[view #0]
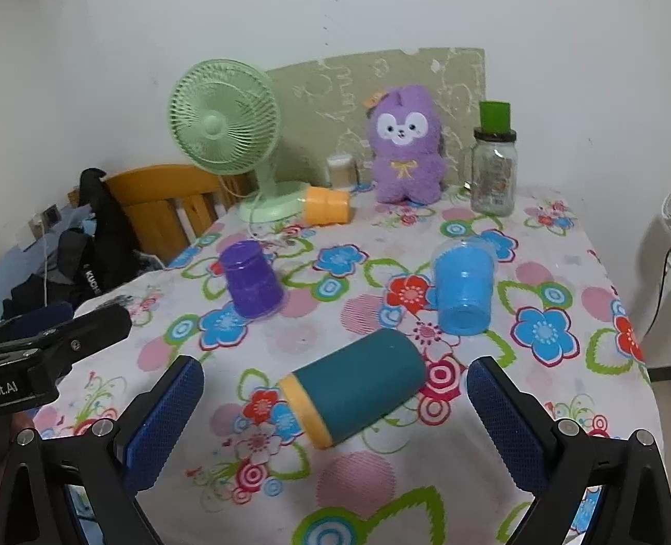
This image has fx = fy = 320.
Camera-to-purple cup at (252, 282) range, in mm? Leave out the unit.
352
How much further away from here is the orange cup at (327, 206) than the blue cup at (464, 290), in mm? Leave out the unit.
229
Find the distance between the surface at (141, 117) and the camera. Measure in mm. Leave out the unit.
732
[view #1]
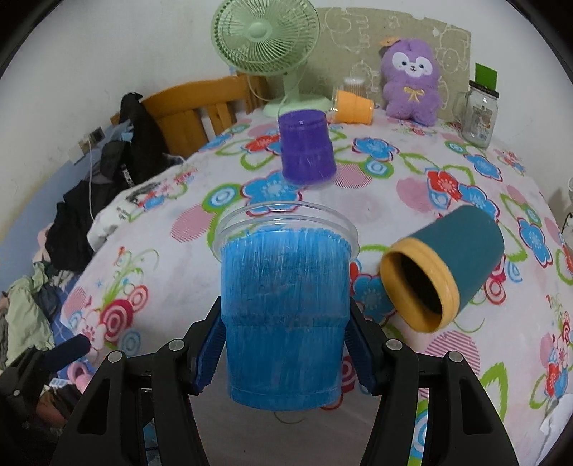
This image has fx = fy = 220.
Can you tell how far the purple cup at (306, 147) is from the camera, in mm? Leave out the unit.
216
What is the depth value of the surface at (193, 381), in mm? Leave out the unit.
59
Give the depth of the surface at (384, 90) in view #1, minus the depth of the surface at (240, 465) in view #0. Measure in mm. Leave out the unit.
143
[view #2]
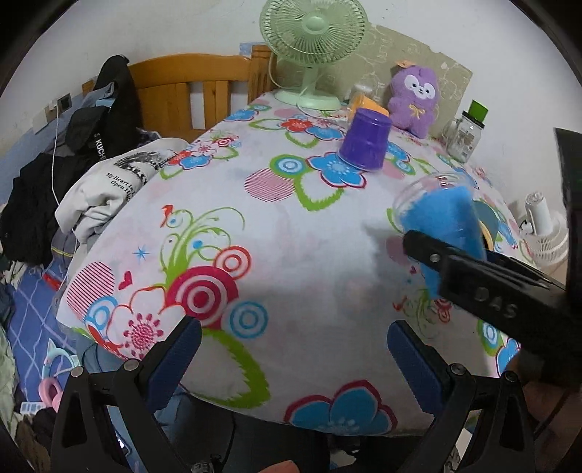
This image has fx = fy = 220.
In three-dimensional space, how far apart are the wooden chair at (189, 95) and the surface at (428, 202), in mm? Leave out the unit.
826
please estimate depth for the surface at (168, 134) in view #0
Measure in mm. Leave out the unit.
743
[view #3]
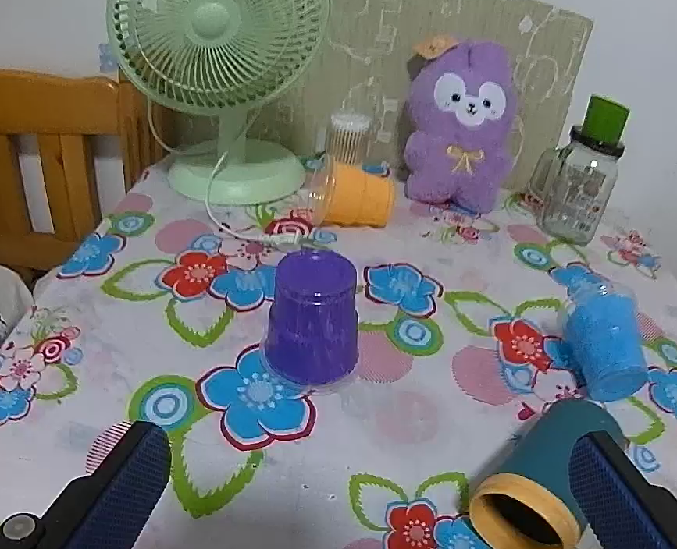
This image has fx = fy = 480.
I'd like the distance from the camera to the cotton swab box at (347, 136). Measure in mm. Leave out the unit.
614
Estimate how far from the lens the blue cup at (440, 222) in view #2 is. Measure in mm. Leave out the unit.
129
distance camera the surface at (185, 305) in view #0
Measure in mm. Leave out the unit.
428
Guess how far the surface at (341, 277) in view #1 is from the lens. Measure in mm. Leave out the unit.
88
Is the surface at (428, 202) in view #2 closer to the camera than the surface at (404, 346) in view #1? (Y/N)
N
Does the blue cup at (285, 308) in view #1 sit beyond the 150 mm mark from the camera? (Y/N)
N
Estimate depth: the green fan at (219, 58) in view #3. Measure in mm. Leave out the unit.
408
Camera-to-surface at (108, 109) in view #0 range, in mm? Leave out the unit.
739
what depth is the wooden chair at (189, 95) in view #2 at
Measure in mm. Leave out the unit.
581
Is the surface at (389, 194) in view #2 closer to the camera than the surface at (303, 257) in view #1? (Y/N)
N
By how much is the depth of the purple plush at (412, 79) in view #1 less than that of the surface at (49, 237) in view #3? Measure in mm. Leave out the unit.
451
